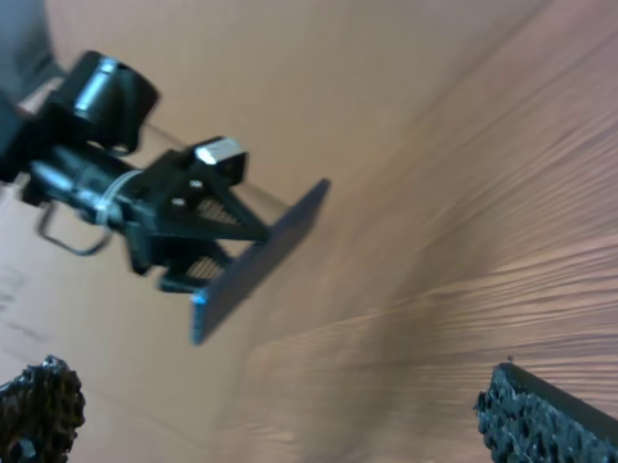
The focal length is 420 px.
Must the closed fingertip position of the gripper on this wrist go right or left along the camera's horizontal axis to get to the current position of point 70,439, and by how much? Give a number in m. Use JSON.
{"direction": "left", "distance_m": 0.046}

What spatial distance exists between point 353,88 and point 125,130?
1.616 feet

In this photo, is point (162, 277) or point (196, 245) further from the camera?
point (196, 245)

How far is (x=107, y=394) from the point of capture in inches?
34.48

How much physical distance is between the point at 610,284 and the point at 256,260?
0.226 metres

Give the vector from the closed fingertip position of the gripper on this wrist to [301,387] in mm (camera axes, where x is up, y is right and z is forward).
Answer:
(-194, -6, 517)

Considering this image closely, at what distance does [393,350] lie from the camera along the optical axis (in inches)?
17.43

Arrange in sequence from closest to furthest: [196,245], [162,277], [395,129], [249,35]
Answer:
[162,277], [196,245], [249,35], [395,129]

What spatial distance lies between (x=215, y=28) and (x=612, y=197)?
67.0cm

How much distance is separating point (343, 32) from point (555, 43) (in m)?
0.310

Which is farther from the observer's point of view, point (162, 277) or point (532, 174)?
point (532, 174)

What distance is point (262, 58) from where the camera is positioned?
29.63 inches

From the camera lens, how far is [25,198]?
0.321 m

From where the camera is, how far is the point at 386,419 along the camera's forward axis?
1.295 feet

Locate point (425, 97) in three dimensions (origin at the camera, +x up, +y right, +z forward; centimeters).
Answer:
(22.3, 19.2, 69.9)

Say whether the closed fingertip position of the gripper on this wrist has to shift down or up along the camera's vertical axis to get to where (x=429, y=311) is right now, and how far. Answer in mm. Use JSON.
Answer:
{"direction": "down", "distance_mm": 45}

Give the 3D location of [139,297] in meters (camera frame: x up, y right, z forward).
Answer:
(-0.158, -0.405, 0.977)

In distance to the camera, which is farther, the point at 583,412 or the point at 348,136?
the point at 348,136

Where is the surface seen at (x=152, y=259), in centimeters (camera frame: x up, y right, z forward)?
(-2.1, -12.1, 31.6)

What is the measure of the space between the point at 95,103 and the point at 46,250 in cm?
77.8

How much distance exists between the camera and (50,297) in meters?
0.900

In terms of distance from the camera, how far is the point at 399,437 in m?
0.368

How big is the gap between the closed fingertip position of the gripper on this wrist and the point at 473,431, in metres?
0.263

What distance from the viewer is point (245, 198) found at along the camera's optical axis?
117.1cm

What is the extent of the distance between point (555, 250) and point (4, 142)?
410 millimetres

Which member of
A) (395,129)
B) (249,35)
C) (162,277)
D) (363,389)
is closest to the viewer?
(162,277)

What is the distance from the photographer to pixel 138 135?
13.48 inches
